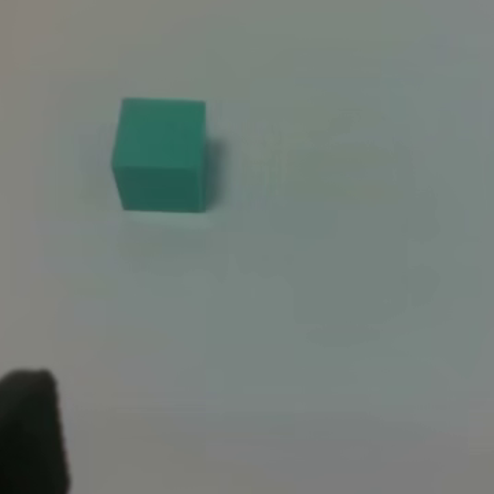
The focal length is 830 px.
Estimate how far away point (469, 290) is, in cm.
38.7
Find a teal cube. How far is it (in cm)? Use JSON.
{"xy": [158, 163], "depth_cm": 37.4}
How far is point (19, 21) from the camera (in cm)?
47.4
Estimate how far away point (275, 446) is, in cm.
34.1
